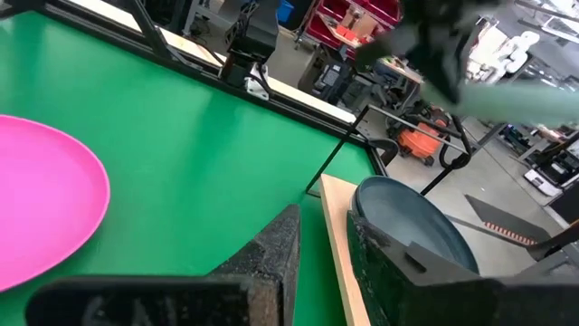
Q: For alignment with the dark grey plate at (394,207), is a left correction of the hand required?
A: No
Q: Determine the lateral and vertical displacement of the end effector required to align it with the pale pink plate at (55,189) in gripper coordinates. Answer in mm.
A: left by 236; down by 64
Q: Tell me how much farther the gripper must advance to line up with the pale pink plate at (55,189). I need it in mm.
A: 153
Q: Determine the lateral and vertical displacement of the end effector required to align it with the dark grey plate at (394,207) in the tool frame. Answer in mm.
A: right by 147; down by 163
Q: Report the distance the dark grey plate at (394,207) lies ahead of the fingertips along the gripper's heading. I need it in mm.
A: 297
